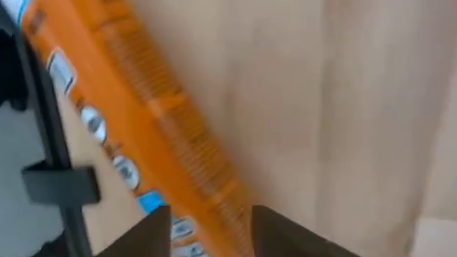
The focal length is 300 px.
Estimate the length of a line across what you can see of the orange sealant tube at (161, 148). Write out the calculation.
Real size ≈ 4.4 cm
Endpoints: (121, 175), (203, 122)
Size in the image = √((203 − 121)² + (175 − 122)²) = 98 px
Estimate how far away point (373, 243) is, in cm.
15.5
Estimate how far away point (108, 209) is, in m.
0.201
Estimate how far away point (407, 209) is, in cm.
14.4
